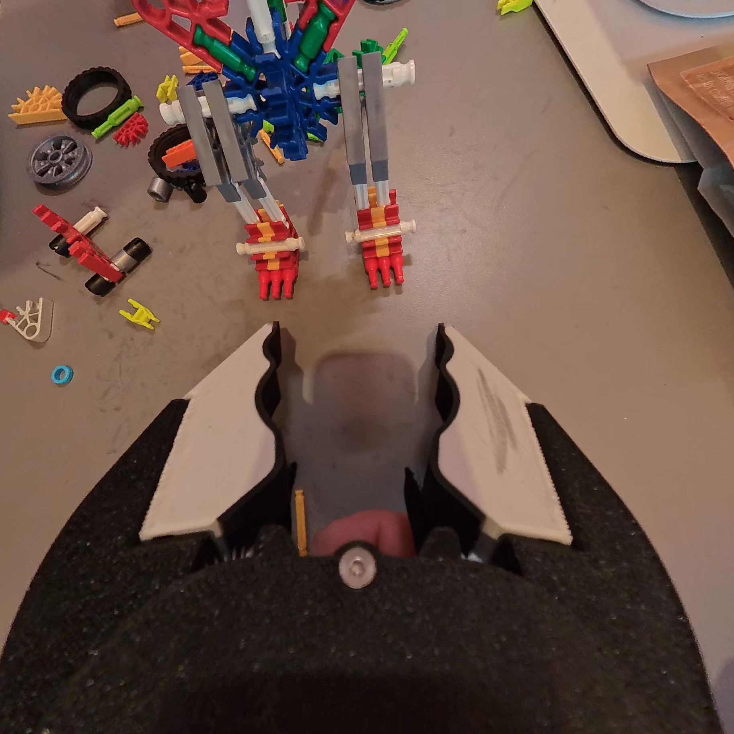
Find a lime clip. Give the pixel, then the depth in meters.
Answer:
[139, 314], 0.165 meters

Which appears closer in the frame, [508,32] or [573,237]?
[573,237]

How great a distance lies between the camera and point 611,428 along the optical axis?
0.138 metres

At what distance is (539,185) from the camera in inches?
6.51

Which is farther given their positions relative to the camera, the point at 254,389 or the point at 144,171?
the point at 144,171

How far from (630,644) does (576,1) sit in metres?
0.294

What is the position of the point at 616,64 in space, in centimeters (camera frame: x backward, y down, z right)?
(-17.1, -16.0, 13.2)

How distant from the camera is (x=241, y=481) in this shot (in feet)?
0.226

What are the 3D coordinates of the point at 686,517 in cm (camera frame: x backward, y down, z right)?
(-12.8, 5.7, 12.2)

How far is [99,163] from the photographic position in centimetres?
19.7

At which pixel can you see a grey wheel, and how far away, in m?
(59, 160), 0.193 m

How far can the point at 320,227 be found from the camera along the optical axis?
173mm

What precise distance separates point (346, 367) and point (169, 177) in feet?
0.488

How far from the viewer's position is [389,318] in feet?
0.518

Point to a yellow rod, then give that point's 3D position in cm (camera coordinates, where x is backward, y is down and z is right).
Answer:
(300, 522), at (-13.9, 6.6, -2.8)

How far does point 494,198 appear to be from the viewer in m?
0.166

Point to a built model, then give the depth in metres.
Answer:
[283, 95], 0.095 metres

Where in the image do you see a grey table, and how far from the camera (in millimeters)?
[517, 267], 157 millimeters

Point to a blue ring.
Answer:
(62, 374)

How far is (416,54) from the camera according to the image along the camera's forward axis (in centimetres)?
19.1

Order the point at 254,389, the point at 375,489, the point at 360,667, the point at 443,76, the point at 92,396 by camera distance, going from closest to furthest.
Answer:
the point at 360,667, the point at 254,389, the point at 375,489, the point at 92,396, the point at 443,76

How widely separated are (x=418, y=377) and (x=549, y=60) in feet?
0.645

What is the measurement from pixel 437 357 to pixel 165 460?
0.355ft
